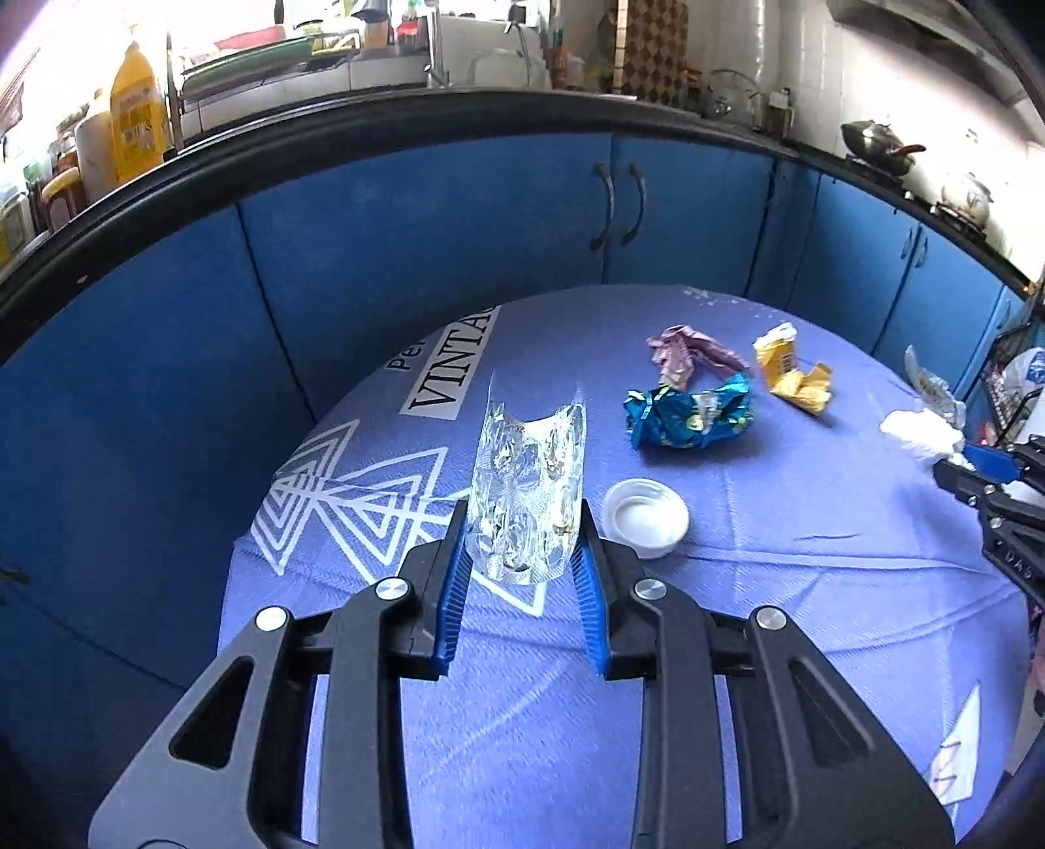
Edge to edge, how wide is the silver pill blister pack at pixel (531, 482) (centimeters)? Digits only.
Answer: 3.1
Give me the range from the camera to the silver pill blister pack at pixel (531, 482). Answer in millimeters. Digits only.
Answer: 115
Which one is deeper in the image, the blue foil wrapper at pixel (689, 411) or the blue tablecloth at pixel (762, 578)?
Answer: blue foil wrapper
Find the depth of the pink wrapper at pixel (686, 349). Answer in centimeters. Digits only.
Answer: 26.0
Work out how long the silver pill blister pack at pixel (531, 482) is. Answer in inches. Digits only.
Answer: 2.0
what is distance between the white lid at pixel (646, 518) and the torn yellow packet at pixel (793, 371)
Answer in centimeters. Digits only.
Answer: 17.7
